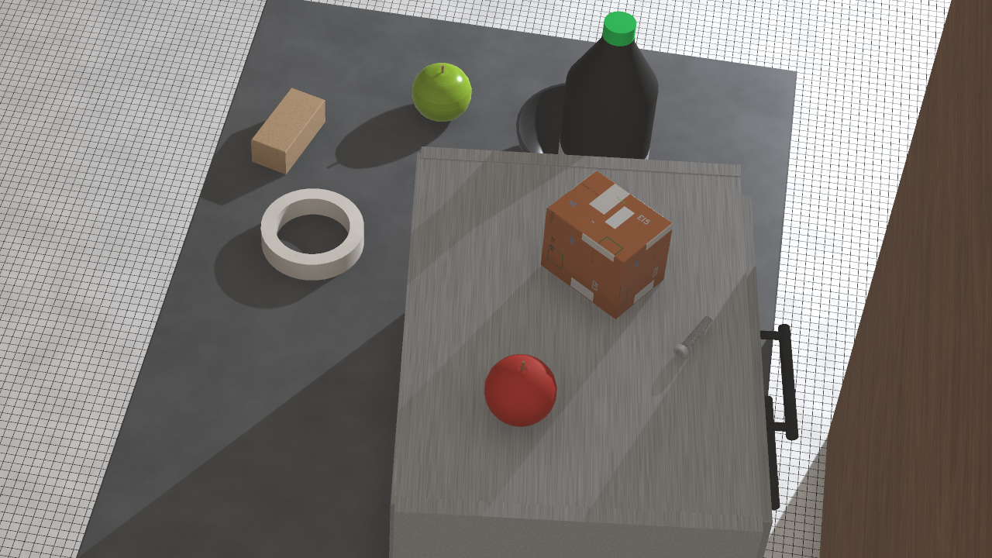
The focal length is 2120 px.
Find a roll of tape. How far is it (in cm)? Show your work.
Location: (318, 261)
Endpoints: (261, 234), (363, 234)
Span in the image = 363 − 261 = 102 px
Physical span ≈ 10.3 cm
Distance = focal length × physical span / span in the image = 2120 × 10.3 / 102 = 214.1 cm
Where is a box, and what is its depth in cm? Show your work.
Location: (606, 244)
Endpoints: (551, 204), (659, 282)
Span in the image = √((659 − 551)² + (282 − 204)²) = 133 px
Physical span ≈ 12.1 cm
Distance = focal length × physical span / span in the image = 2120 × 12.1 / 133 = 192.9 cm
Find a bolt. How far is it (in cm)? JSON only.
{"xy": [692, 338], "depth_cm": 180.8}
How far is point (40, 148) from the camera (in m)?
3.15
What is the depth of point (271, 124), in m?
2.23
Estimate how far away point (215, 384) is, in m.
2.04
